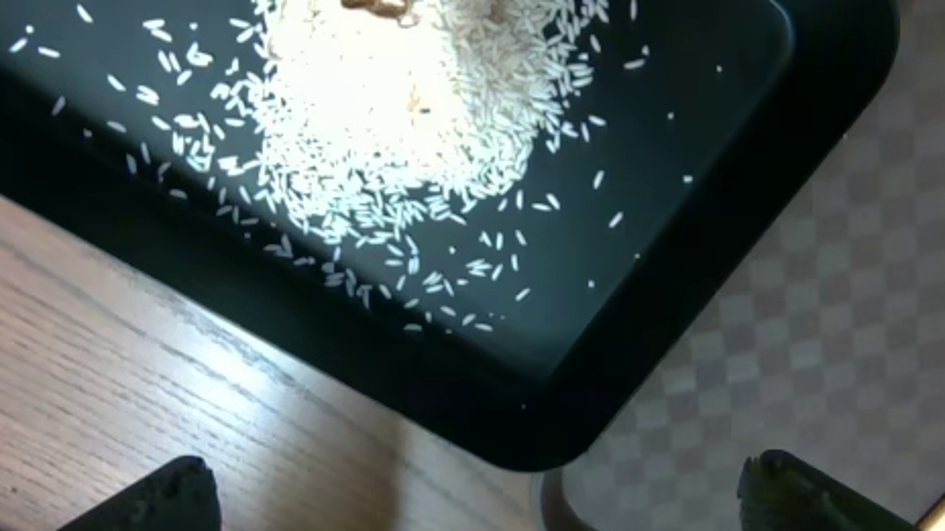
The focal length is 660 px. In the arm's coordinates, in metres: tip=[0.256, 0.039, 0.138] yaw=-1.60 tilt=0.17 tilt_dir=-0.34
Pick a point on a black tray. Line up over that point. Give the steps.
Black tray: at (776, 43)
Where the gripper would land: (451, 232)
Offset right in the image: about 0.108 m
Offset up in the image: about 0.066 m
Image right, in the arm's axes = (cos(yaw), sin(yaw)) = (cos(-1.60), sin(-1.60)) = (-0.029, -1.000)
Image up, in the arm's axes = (-sin(yaw), cos(yaw)) = (1.000, -0.029)
Move = offset right * image right + offset up * image up = 0.108 * (-0.029, -1.000) + 0.066 * (1.000, -0.029) = (0.063, -0.110) m
New position = tip + move = (0.256, 0.039) + (0.063, -0.110) = (0.319, -0.071) m
Length of the move = sqrt(0.063^2 + (-0.110)^2) = 0.127 m
Lined up to begin with (within 0.02 m)? 0.127 >= 0.02, so no
